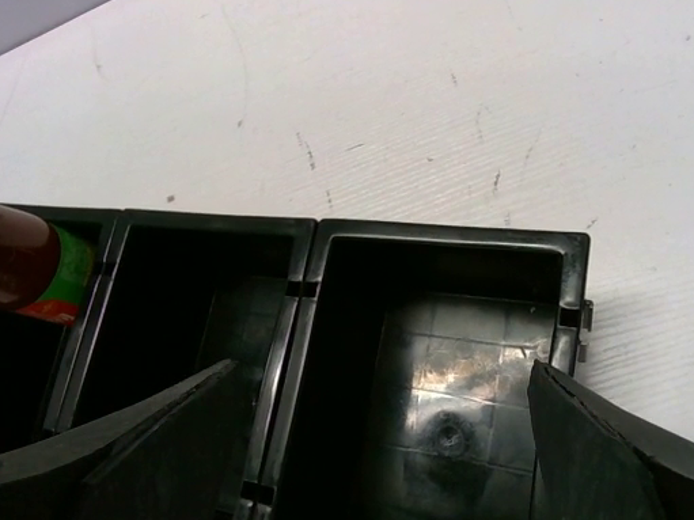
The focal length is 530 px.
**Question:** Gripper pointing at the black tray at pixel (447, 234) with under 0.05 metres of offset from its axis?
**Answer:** Yes

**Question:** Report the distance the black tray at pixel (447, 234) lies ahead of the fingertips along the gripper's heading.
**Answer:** Approximately 8.7 centimetres

